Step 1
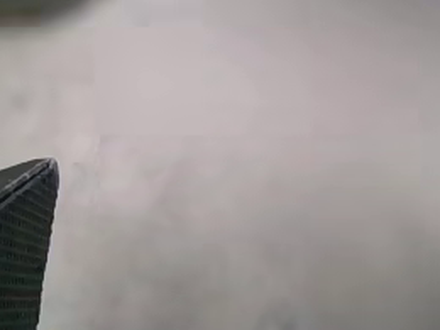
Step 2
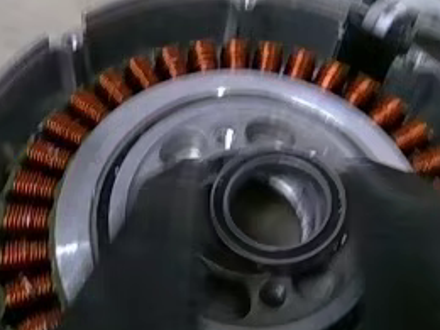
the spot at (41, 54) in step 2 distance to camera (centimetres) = 11.3
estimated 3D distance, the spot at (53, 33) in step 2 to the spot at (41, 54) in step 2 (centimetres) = 4.1
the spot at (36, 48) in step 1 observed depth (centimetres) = 17.6
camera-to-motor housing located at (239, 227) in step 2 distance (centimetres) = 10.1
